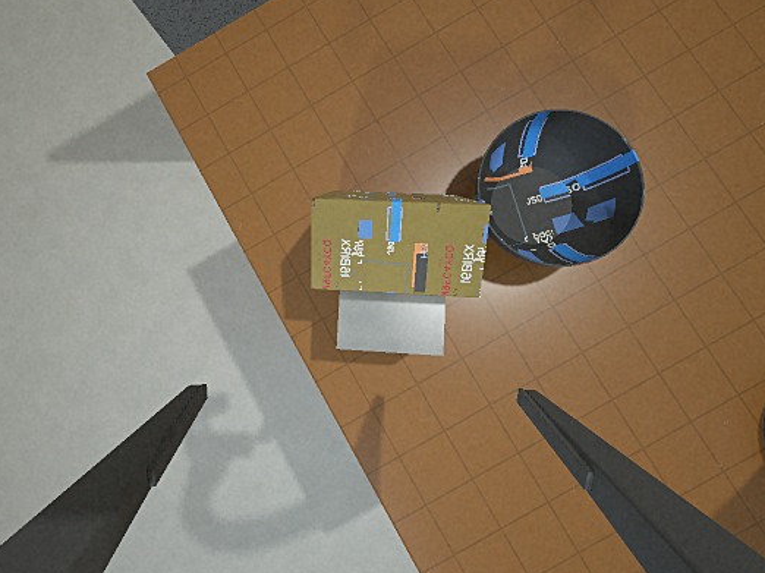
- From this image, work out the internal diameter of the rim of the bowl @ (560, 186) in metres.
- approximately 0.10 m
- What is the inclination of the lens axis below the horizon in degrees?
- approximately 87 deg
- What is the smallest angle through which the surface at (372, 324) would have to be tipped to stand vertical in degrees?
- approximately 90 deg
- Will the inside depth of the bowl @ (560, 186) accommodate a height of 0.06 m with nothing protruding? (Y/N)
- N
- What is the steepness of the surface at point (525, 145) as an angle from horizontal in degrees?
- approximately 57 deg
